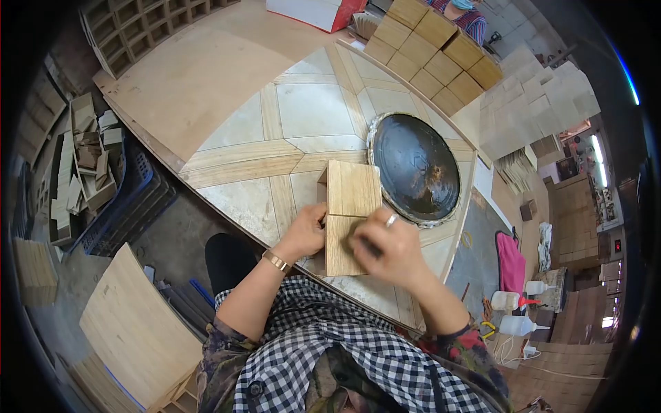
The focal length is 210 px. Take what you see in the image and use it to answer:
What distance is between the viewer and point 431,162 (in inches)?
19.42

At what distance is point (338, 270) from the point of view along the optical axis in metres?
0.288

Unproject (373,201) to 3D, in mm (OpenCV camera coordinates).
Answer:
(67, -15, 326)

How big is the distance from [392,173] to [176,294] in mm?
813

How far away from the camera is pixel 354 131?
45.5 cm

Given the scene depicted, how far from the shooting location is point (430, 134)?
1.685 ft

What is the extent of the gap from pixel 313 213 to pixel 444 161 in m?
0.416

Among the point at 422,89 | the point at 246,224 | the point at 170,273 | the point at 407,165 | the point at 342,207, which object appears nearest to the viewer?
the point at 342,207

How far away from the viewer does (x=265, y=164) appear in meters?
0.383

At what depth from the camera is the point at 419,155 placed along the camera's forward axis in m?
0.485

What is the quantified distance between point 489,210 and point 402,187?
0.388 metres

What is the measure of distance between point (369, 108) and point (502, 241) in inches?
23.62

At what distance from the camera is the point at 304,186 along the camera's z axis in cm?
39.5

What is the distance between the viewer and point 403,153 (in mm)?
468

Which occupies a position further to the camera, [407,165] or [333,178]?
[407,165]

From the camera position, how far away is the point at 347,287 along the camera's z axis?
14.85 inches

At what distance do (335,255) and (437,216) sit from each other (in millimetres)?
301

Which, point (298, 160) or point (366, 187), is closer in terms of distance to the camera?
point (366, 187)

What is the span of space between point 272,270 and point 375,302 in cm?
21.4

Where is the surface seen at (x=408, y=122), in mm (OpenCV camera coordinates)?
(204, -232, 495)

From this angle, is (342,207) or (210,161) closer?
(342,207)

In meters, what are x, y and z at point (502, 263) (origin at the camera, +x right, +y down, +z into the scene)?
(0.571, 0.172, 0.512)

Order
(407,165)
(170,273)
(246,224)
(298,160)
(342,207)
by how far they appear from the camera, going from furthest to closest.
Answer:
(170,273)
(407,165)
(298,160)
(246,224)
(342,207)
